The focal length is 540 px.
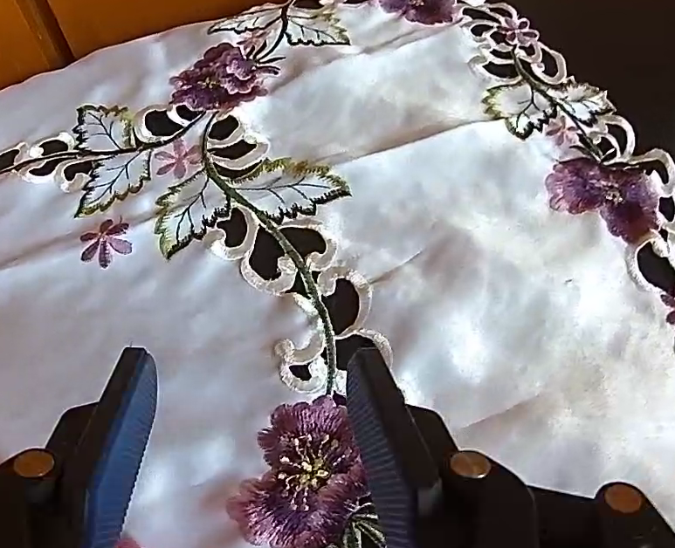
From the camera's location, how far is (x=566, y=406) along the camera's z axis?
19.4 centimetres

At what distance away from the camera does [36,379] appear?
0.21m

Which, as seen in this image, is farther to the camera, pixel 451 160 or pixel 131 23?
pixel 131 23

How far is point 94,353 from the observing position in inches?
8.56

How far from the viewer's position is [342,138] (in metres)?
0.27

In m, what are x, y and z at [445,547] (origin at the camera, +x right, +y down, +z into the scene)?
(0.017, 0.040, 0.071)

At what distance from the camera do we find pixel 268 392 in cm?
20.7

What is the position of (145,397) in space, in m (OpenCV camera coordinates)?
(-0.040, 0.027, 0.106)

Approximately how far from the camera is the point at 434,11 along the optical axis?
0.33 metres

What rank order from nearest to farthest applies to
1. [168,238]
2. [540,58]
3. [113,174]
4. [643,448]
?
1. [643,448]
2. [168,238]
3. [113,174]
4. [540,58]

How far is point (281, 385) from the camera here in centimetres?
20.8

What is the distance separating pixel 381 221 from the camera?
0.808ft

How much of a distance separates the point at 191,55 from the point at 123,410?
0.952 ft

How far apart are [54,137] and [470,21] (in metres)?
0.28

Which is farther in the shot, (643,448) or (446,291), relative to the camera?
(446,291)

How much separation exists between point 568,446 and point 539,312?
0.06 meters

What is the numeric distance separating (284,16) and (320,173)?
0.495 feet

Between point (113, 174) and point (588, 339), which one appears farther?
point (113, 174)

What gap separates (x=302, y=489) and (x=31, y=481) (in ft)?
0.43

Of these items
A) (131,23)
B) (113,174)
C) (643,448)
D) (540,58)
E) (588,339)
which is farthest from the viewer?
(131,23)

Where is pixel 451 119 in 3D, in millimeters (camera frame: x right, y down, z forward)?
(63, -81, 277)

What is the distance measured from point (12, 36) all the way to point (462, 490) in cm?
44.6

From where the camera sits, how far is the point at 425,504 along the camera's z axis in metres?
0.08
